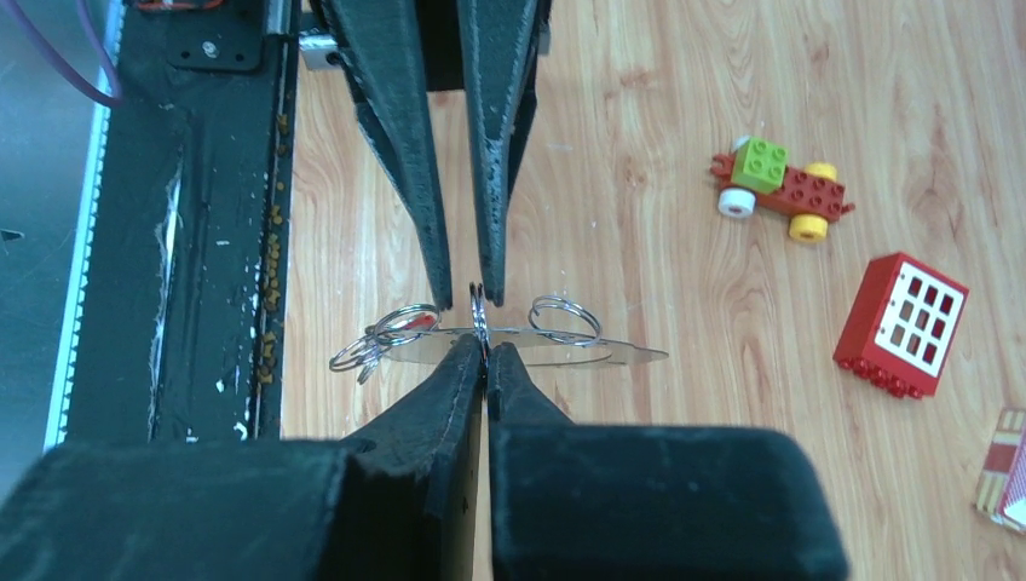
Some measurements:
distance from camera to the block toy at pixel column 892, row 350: 0.392 m
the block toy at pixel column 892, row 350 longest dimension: 0.103 m
